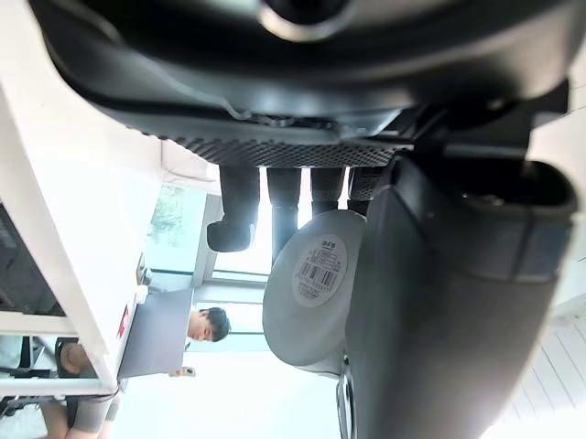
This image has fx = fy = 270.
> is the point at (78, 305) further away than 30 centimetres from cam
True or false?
true
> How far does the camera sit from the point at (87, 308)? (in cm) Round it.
48 centimetres
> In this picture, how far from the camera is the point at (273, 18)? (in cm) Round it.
4 centimetres
